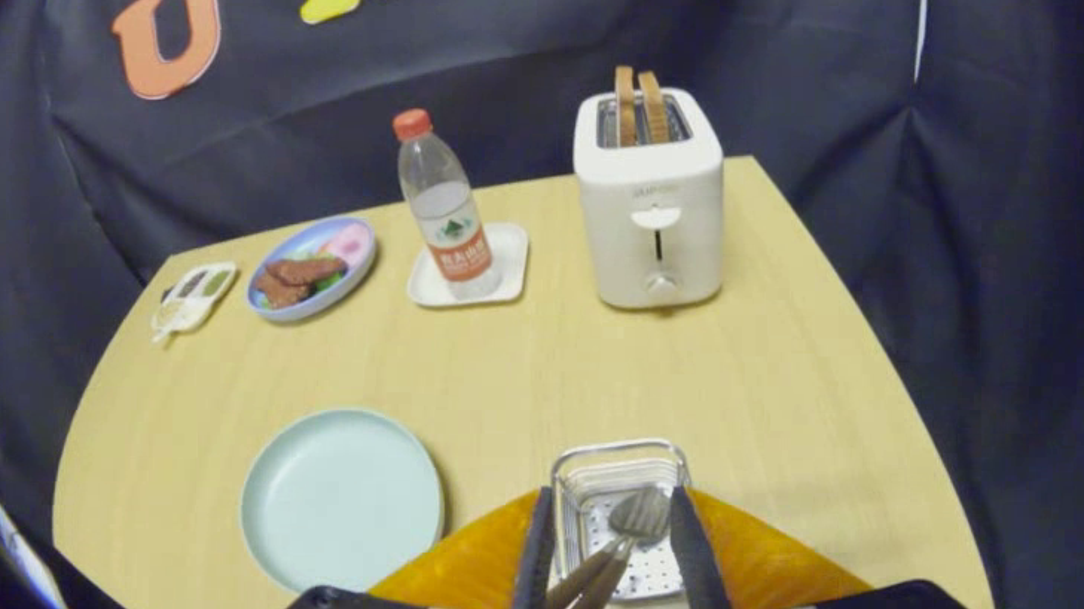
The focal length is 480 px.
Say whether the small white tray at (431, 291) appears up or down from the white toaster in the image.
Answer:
Down
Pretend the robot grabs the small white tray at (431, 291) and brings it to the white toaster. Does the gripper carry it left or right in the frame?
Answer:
Right
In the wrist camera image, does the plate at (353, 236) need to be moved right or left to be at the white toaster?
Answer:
Right
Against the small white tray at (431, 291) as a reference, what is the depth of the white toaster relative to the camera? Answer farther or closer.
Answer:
Closer
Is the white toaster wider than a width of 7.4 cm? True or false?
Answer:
True
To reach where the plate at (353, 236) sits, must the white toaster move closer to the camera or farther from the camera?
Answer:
Farther
